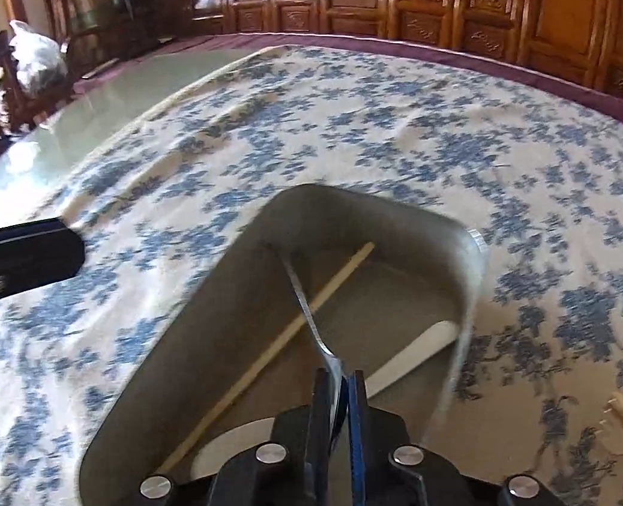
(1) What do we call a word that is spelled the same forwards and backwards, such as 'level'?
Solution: Such a word is called a palindrome.
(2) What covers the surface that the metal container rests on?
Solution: It is covered by a pale cloth with a blue floral pattern.
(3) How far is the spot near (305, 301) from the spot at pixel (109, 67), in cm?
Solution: 158.5 cm
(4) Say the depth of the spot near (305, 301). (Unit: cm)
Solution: 21.6 cm
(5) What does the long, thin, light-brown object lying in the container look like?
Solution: It looks like a wooden chopstick or a thin stick.
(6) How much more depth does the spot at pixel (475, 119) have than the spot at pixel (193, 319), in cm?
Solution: 21.8 cm
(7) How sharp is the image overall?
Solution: Somewhat soft and slightly blurry
